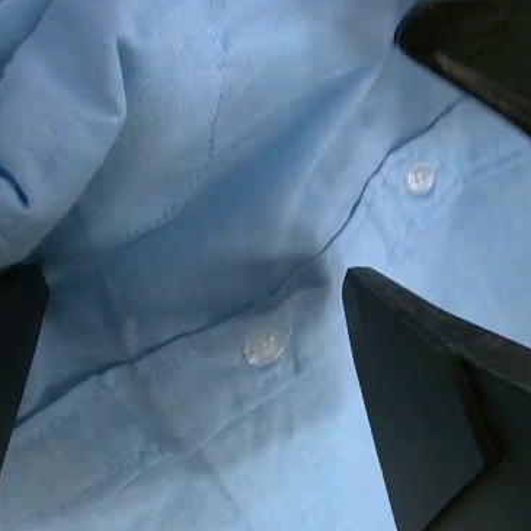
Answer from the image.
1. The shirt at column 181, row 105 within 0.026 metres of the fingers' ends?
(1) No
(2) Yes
1
